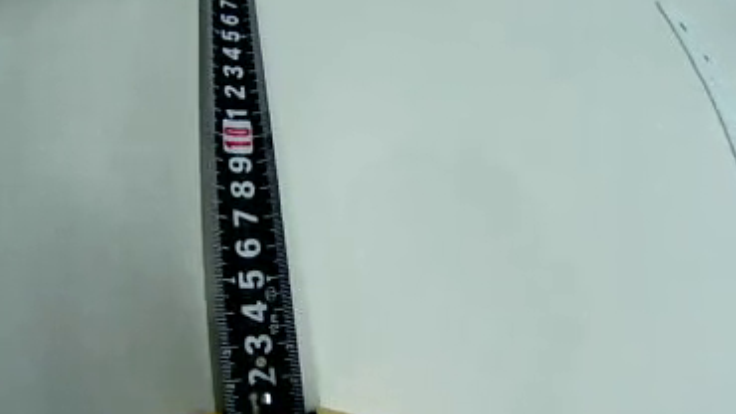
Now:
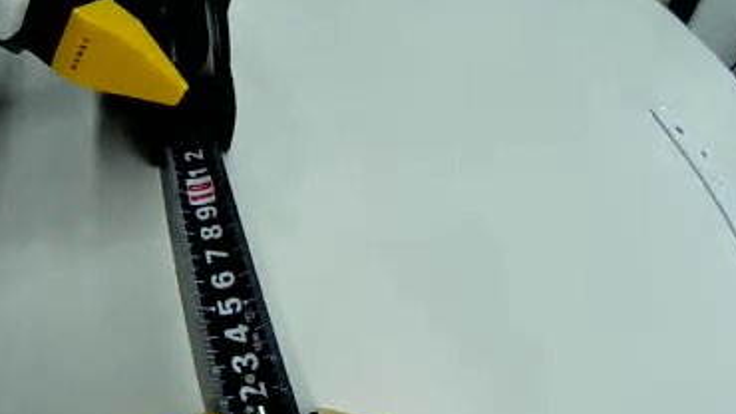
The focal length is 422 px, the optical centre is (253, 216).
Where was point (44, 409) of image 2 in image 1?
[75, 75]
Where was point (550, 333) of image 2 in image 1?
[503, 91]
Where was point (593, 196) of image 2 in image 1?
[572, 26]
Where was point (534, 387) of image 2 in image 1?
[482, 122]
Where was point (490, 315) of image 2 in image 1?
[447, 59]
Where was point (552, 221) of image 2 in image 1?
[522, 24]
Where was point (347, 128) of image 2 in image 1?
out of view
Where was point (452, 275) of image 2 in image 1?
[417, 25]
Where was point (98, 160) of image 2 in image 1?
out of view
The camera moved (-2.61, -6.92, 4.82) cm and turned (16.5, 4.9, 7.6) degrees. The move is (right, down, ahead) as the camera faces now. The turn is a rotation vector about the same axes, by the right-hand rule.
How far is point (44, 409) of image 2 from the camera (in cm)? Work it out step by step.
Same point in image 1: (75, 75)
Lens distortion: too large to triangulate
Depth ~ 12.4 cm
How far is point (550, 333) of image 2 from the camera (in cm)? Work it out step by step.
Same point in image 1: (503, 91)
Lens distortion: too large to triangulate
Depth ~ 13.8 cm
